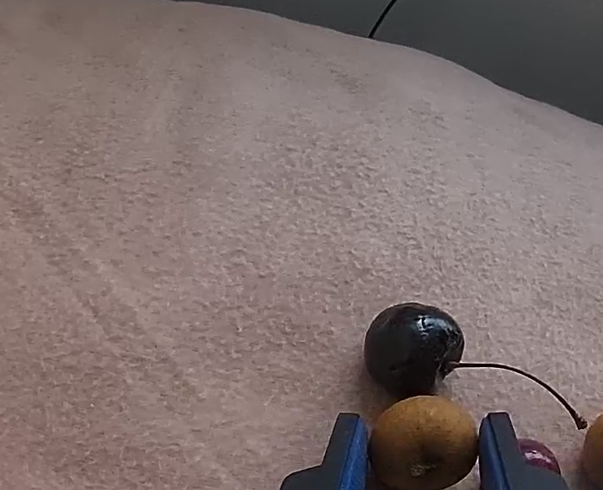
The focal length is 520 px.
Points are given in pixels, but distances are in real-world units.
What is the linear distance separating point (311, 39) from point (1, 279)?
196mm

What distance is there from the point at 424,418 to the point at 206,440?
0.178 feet

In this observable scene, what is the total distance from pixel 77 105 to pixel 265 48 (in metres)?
0.099

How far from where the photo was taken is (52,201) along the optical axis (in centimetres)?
16.1

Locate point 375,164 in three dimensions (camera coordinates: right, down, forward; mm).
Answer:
(29, -32, 202)

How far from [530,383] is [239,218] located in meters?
0.109

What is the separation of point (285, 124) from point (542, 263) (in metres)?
0.118

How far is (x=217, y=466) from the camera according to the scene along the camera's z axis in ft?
0.382

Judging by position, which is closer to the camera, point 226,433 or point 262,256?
point 226,433

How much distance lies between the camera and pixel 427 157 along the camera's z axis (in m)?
0.213

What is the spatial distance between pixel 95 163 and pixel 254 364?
3.74 inches

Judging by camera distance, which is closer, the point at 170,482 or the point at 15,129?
the point at 170,482

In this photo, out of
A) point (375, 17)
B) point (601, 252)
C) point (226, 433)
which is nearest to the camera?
point (226, 433)

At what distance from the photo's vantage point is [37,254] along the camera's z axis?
14.6 cm

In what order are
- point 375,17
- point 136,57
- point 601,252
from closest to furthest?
point 601,252
point 136,57
point 375,17

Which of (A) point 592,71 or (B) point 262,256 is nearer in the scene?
(B) point 262,256

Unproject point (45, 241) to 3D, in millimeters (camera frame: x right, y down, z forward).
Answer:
(-82, -3, 150)

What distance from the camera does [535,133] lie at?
0.830 feet

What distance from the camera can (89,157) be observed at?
0.177 metres

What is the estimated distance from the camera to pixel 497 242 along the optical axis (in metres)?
0.189

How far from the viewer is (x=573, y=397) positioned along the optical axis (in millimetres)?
147

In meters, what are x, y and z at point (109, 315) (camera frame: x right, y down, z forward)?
(-0.055, 0.018, 0.139)

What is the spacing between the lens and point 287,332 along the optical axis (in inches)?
5.76
